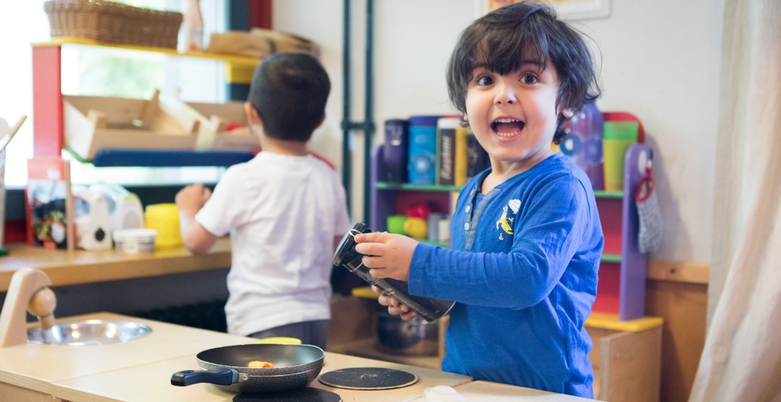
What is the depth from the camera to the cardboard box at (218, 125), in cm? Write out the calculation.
Edges: (164, 101), (259, 145)
Physical span parallel to the image plane ≈ 37.5 cm
Span in the image = √((259 − 164)² + (145 − 101)²) = 105 px
Focal length ≈ 850 px
Depth = focal length × physical span / span in the image = 850 × 37.5 / 105 = 303.6 cm
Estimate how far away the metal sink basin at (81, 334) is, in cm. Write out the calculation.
Edges: (26, 332), (151, 332)
Physical span parallel to the image plane ≈ 28.2 cm
Span in the image = 151 − 26 = 125 px
Depth = focal length × physical span / span in the image = 850 × 28.2 / 125 = 191.8 cm
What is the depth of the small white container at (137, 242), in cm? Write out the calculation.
Edges: (113, 241), (155, 241)
Physical span parallel to the image plane ≈ 12.7 cm
Span in the image = 155 − 113 = 42 px
Depth = focal length × physical span / span in the image = 850 × 12.7 / 42 = 257.0 cm
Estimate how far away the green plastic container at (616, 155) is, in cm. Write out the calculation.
Edges: (621, 121), (619, 191)
Physical span parallel to the image plane ≈ 21.8 cm
Span in the image = √((621 − 619)² + (191 − 121)²) = 70 px
Depth = focal length × physical span / span in the image = 850 × 21.8 / 70 = 264.7 cm
